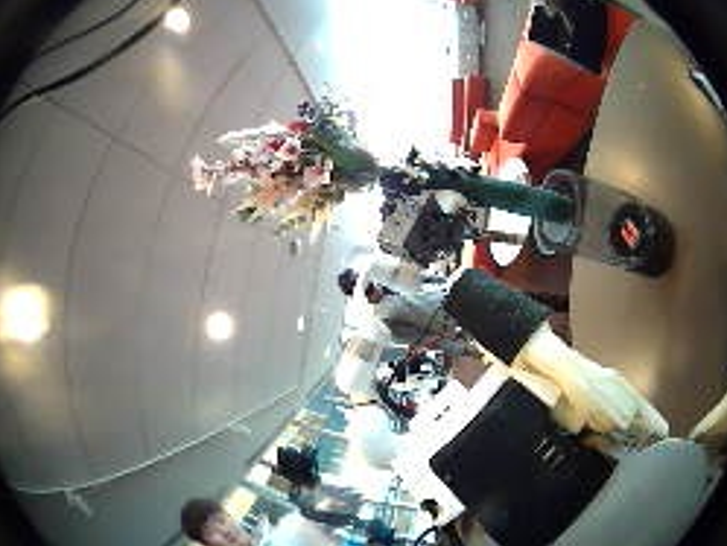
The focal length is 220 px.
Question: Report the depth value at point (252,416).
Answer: I'd estimate 204 cm.

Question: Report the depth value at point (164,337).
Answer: I'd estimate 116 cm.

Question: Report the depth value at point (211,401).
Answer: I'd estimate 152 cm.

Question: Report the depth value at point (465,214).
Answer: I'd estimate 27 cm.

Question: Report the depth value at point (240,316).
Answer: I'd estimate 197 cm.

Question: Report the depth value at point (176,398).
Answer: I'd estimate 117 cm.

